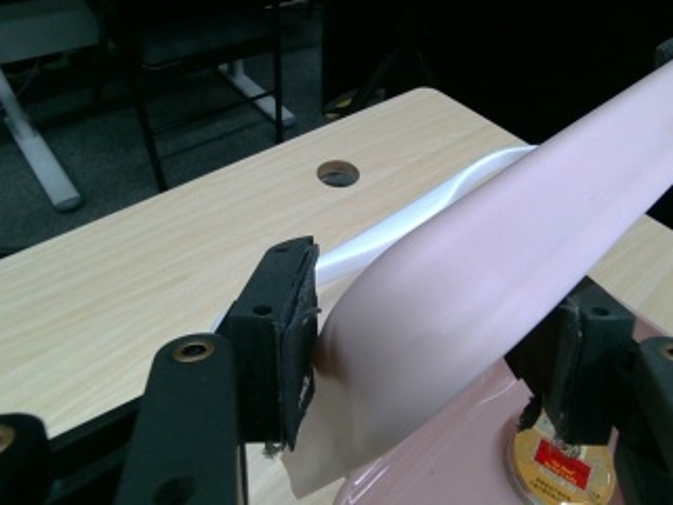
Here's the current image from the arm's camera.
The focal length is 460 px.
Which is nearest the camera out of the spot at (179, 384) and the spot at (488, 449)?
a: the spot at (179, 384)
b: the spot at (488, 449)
a
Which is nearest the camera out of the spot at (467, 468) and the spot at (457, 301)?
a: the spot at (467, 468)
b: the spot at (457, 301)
b
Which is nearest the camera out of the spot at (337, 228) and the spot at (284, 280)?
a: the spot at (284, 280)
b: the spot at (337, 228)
a
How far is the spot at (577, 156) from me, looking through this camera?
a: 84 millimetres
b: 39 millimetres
a
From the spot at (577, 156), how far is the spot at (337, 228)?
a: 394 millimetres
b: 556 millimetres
a
